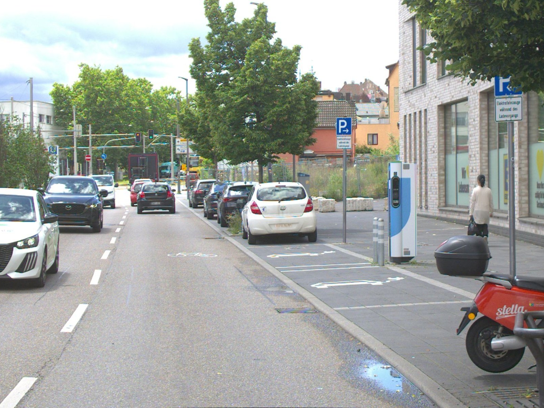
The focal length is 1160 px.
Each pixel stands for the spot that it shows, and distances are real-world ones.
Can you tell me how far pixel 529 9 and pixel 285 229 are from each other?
2137 cm

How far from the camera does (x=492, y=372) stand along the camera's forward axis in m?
9.22

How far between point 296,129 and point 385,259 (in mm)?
11883

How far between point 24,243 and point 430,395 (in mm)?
9518

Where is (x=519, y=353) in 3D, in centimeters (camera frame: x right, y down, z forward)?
(191, 114, 904)

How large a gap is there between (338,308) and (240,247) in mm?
13276

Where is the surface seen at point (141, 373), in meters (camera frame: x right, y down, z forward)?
(-1.09, 1.40, 9.68)

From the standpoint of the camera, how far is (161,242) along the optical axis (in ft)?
95.7

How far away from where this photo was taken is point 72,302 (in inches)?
601

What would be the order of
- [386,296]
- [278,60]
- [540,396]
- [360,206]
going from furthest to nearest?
[360,206] > [278,60] > [386,296] > [540,396]

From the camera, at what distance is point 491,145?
1243 inches

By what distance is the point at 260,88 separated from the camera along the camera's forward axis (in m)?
33.8

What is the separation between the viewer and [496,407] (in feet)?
27.0

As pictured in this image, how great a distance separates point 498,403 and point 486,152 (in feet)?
80.3

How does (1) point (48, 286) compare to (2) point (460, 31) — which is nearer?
(2) point (460, 31)

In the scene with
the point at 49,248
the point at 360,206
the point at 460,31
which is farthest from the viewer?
the point at 360,206

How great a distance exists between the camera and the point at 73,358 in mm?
10486

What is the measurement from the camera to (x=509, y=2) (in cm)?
706

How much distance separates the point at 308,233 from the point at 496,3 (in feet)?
69.8

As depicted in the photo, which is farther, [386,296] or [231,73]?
[231,73]

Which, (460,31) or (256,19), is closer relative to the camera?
(460,31)

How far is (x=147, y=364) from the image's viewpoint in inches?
401

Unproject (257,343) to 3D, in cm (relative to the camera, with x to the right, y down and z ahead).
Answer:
(-15, 137, 1153)
